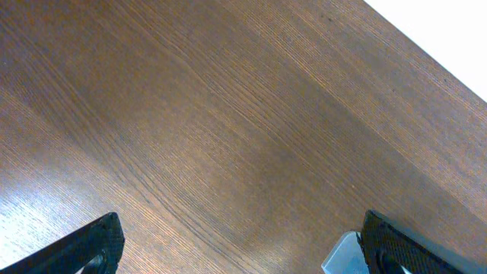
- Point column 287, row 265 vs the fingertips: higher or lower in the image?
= Lower.
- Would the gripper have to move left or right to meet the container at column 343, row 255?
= right
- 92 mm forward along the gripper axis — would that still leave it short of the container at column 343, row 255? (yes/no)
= Yes.
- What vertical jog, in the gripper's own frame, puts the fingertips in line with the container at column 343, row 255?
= 217 mm down.
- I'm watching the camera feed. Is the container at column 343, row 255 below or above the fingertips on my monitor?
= Below.
